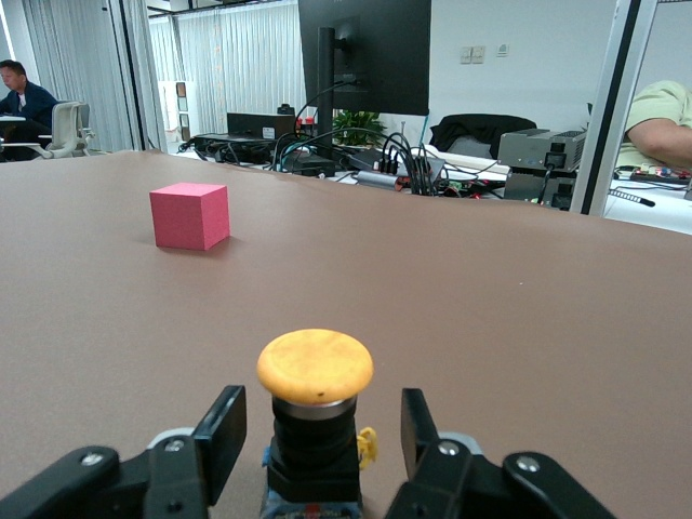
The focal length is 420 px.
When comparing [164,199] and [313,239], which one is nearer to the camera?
[164,199]

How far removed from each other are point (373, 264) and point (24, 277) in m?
0.316

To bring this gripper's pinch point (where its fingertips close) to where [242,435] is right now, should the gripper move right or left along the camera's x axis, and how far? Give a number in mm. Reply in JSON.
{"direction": "left", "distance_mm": 29}

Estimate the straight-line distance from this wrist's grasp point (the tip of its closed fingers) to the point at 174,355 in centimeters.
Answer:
14.1

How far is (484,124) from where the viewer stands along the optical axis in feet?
6.722

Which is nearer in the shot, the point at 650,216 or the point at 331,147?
the point at 650,216

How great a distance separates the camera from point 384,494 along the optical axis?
0.173 m

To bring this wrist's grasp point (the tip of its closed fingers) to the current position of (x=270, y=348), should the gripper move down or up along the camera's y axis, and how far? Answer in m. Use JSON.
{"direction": "up", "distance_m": 0.034}

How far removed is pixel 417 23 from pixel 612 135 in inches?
19.26

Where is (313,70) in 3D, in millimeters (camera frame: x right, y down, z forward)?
(-99, -527, 1139)

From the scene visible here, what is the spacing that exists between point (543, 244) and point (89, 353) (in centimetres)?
45.7

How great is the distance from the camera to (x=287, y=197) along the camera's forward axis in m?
0.697

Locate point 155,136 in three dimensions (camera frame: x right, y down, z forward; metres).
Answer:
(-0.548, -0.359, 1.175)

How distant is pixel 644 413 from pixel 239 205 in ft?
1.800

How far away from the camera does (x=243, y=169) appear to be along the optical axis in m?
0.949

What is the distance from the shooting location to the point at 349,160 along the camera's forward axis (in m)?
1.062

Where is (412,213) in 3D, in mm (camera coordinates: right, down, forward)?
(93, -74, 618)

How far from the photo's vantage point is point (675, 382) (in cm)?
25.0

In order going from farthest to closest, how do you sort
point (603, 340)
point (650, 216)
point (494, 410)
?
point (650, 216), point (603, 340), point (494, 410)

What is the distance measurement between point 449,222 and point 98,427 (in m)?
0.475

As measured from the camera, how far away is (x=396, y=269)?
1.337ft

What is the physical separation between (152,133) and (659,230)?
1.186 meters

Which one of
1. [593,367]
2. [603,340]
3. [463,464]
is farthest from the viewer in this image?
[603,340]

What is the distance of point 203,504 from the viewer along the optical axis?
8.4cm

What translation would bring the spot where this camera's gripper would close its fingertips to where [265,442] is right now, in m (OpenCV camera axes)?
(-0.029, 0.022, 0.033)

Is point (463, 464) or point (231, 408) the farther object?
point (231, 408)

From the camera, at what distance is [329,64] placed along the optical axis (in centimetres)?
104.6
